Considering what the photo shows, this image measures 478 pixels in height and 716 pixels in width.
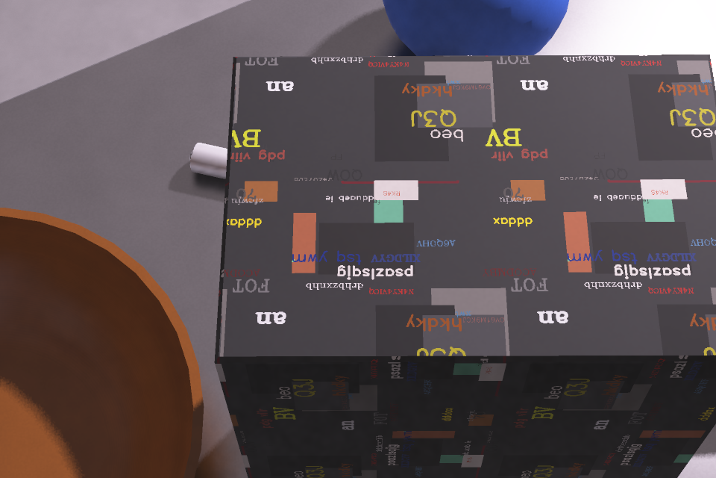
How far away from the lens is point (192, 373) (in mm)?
357

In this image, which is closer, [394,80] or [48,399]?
[394,80]

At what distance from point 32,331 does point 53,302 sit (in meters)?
0.012

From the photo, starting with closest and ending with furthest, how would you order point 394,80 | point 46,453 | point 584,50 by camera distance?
point 394,80
point 46,453
point 584,50

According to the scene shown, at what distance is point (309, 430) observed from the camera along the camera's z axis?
24.7cm

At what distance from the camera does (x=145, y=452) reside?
14.66 inches

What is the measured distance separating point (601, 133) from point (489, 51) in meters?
0.181

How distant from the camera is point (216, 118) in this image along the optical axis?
44.5cm

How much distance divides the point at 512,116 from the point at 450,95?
0.013 metres

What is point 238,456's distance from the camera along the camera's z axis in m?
0.385

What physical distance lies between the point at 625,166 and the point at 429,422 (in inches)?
2.45

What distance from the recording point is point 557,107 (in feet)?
0.787

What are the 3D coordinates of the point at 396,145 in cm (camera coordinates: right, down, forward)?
(0.7, -1.8, 23.6)

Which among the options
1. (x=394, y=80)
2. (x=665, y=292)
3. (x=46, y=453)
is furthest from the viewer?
(x=46, y=453)

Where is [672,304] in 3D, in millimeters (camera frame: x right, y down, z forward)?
(56, 12, 220)

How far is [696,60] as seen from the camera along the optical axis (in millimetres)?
245

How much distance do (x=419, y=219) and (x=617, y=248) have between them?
1.44 inches

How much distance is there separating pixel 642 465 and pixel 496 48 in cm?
18.5

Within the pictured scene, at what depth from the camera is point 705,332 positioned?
0.217 m

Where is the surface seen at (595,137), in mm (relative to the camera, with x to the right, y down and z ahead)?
(45, -20, 236)

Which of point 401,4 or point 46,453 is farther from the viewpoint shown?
point 401,4

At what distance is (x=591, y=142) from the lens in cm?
23.6

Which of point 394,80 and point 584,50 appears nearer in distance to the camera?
point 394,80
